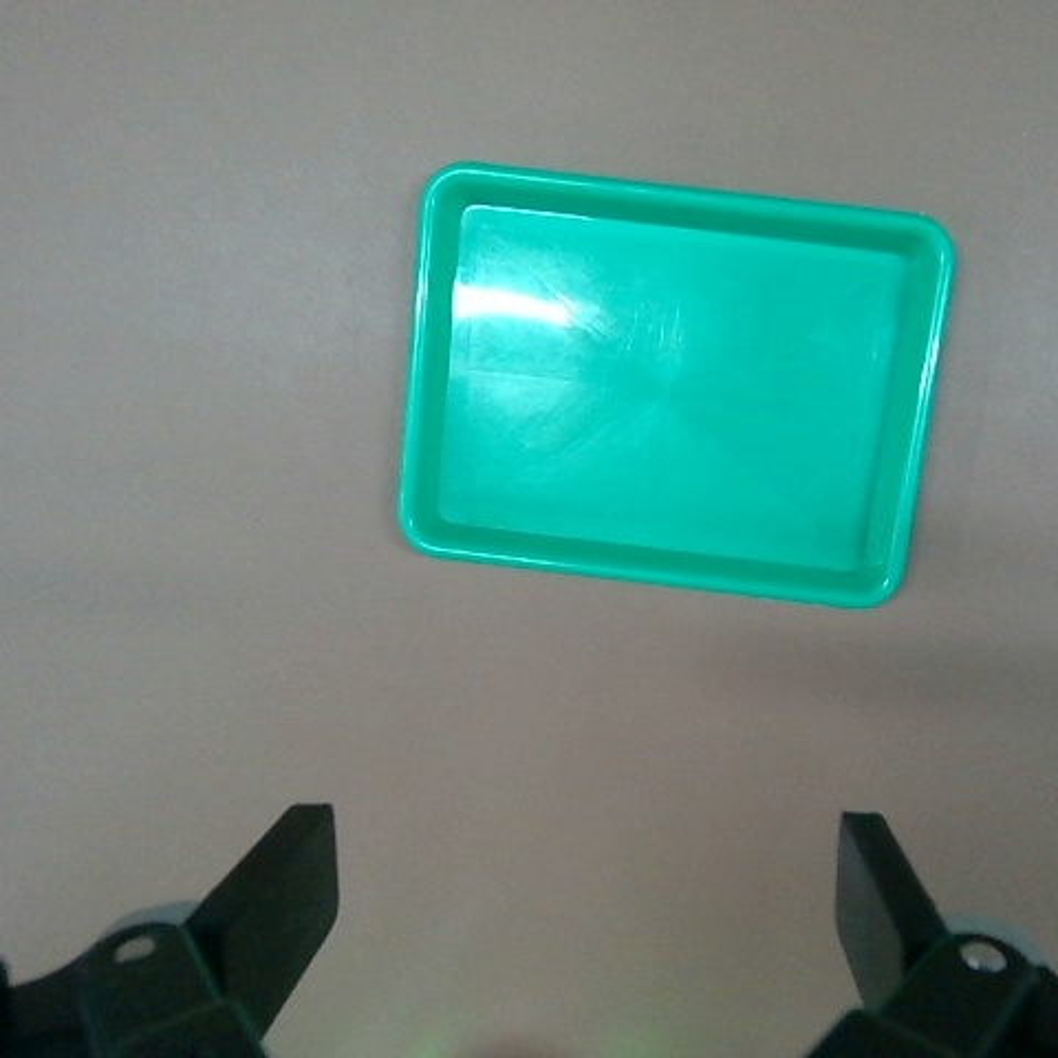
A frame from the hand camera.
the shallow green plastic tray - width (cm) ... 33.4
the shallow green plastic tray z distance from camera (cm) ... 57.2
